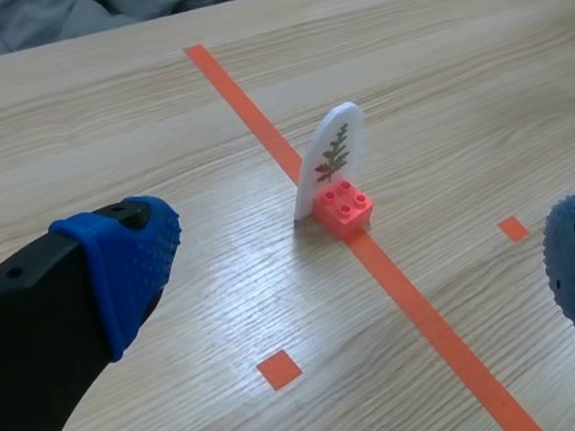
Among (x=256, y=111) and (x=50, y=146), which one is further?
(x=256, y=111)

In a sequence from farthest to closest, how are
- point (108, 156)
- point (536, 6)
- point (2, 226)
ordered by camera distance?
point (536, 6) → point (108, 156) → point (2, 226)

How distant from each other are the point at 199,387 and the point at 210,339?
0.03 metres

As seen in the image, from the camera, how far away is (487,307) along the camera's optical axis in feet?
1.18

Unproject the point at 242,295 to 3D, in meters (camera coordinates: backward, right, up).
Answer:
(-0.358, -0.030, -0.054)

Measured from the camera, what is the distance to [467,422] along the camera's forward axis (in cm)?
31.1

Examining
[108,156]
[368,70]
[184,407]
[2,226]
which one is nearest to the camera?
[184,407]

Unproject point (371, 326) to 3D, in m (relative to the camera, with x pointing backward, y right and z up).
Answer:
(-0.348, 0.056, -0.073)

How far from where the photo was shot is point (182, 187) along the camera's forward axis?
0.41 meters

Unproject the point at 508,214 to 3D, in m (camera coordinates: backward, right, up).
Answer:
(-0.412, 0.179, 0.001)

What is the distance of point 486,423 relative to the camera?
31.1 cm

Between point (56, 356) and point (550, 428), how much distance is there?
317mm

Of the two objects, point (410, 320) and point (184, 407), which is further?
point (410, 320)

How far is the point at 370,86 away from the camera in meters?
0.50

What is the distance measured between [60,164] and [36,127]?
0.05 meters

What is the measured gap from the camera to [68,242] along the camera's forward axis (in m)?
0.09

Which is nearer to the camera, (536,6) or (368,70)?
(368,70)

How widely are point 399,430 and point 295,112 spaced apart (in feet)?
0.92

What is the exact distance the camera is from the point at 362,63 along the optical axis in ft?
1.73

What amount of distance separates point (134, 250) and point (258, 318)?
25.7cm

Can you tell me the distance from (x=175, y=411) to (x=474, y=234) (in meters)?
0.25

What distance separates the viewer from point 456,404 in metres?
0.32

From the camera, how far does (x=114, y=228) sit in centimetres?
9.4
